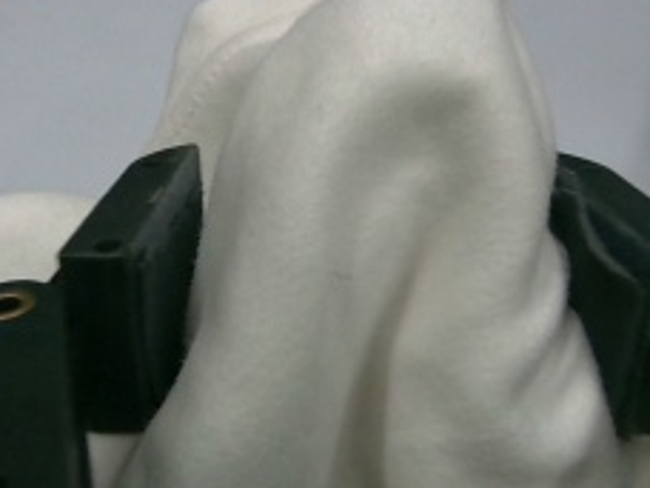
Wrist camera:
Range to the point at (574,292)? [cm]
9.4 cm

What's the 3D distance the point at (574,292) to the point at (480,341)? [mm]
22 mm

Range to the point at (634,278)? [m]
0.082 m

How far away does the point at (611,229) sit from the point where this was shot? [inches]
3.5 in

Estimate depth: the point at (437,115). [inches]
3.2 in

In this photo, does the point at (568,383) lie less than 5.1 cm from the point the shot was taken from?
no

